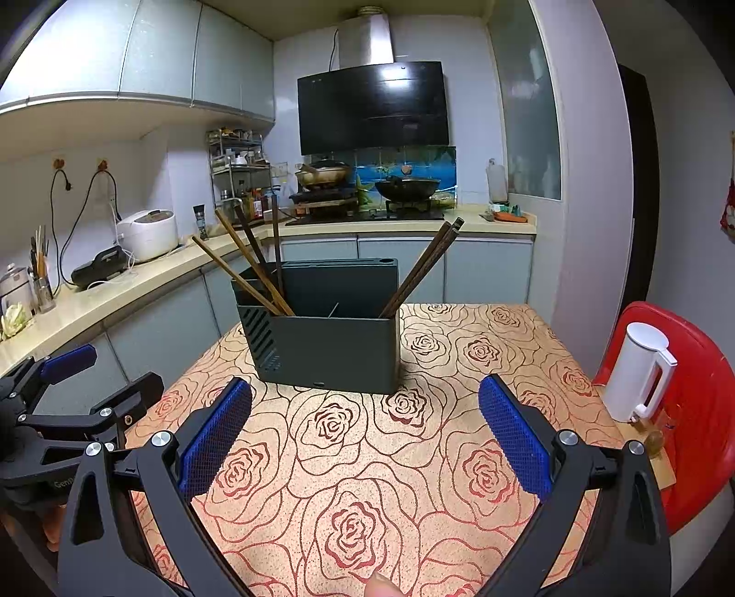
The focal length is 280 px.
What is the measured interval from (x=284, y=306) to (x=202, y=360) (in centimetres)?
25.3

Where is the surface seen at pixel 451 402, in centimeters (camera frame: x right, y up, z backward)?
(10.9, -12.9, -33.1)

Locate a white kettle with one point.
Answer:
(639, 372)

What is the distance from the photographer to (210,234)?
4.088 ft

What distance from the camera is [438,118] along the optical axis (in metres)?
1.247

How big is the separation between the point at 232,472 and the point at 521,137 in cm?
150.6

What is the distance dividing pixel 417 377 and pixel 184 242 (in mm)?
1261

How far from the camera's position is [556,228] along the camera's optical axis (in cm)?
77.5

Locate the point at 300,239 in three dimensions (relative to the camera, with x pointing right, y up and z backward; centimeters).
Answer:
(-29.1, 27.8, -122.4)

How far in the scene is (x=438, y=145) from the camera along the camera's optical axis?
1315 millimetres

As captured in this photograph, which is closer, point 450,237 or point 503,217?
point 450,237

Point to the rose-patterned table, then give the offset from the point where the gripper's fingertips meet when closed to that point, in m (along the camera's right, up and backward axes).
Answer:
[359, 482], offset (-0.007, -0.141, -0.107)

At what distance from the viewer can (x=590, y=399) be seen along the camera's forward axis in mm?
280

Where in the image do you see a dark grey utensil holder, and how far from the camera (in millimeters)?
(331, 349), 343 millimeters

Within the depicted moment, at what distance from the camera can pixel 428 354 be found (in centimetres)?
43.6

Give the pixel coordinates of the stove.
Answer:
(375, 216)

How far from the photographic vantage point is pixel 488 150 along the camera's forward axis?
1.343 m

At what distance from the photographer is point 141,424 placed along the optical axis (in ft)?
0.943

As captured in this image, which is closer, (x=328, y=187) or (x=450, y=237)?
(x=450, y=237)

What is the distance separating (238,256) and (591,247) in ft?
4.323

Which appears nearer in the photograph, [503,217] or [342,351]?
[342,351]

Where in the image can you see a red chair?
[694,413]
